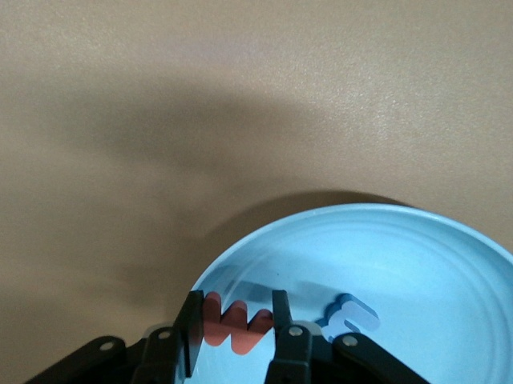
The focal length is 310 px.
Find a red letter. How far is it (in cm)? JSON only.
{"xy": [240, 327], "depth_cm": 14.6}
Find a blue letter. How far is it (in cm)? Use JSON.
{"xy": [348, 316], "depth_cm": 16.6}
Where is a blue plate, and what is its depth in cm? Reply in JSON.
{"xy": [417, 264], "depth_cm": 16.2}
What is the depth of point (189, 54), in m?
0.152
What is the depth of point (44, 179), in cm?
17.1
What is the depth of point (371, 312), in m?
0.169
